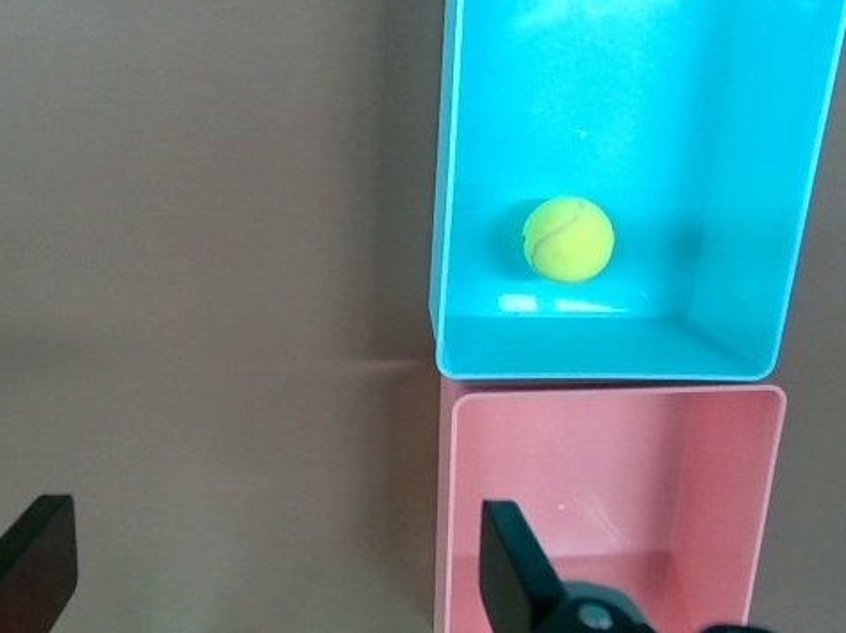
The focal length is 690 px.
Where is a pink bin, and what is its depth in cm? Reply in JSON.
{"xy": [639, 484], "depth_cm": 61.0}
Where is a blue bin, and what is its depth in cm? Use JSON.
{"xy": [643, 25], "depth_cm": 51.1}
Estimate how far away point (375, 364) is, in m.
0.58
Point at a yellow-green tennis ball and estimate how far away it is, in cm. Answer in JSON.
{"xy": [568, 234], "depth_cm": 50.0}
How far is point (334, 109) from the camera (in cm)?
52.3
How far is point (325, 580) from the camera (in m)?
0.63
